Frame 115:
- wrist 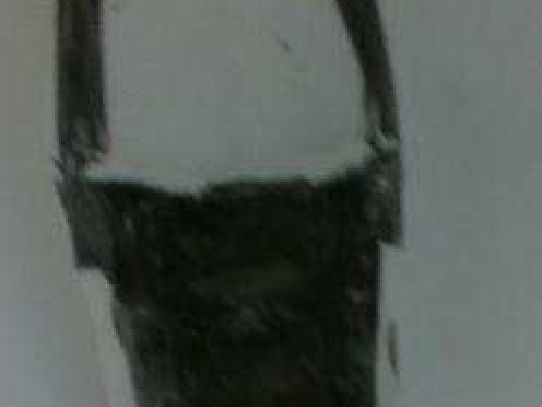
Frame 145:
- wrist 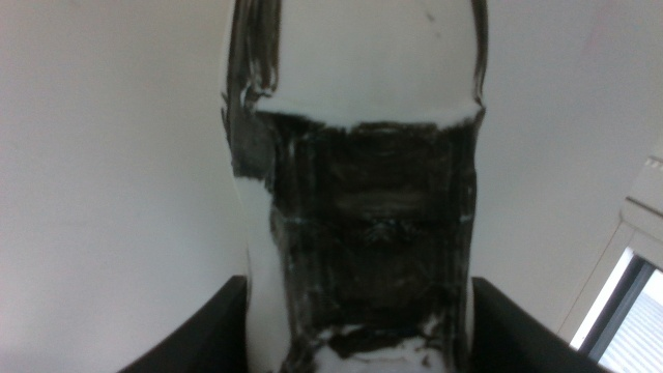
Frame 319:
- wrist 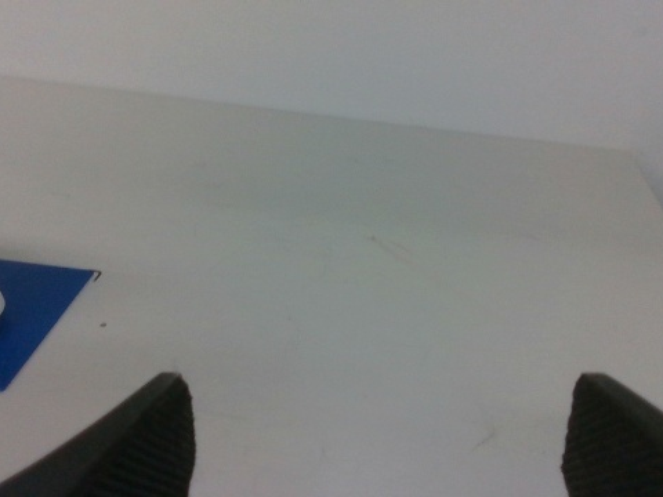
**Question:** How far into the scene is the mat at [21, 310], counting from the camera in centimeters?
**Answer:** 35.5

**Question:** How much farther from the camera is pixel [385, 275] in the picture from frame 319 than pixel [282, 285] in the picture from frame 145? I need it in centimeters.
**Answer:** 32.7

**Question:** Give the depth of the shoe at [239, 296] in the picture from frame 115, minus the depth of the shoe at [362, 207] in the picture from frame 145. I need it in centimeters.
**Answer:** 5.4

